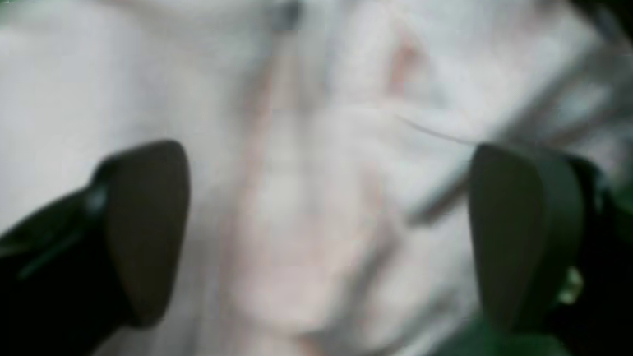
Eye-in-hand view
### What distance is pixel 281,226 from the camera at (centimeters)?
The camera is 16.4 cm from pixel 281,226.

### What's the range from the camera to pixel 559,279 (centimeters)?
I'd estimate 7.2 cm.

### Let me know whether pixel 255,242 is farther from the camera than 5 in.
Yep

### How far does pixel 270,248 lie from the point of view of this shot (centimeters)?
The depth is 16.1 cm.

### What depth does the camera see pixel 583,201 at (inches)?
2.7 in from the camera.

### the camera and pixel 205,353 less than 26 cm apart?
Yep

